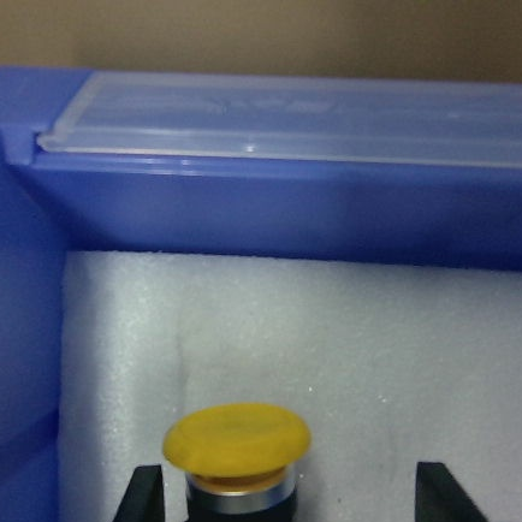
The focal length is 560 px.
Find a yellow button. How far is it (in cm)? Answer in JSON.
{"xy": [238, 439], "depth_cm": 13.7}
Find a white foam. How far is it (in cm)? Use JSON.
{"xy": [479, 372], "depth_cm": 17.1}
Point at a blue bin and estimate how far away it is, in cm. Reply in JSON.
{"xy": [415, 173], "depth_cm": 13.7}
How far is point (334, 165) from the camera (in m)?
0.137
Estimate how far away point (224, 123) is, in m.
0.142
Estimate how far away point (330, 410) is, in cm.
17.3
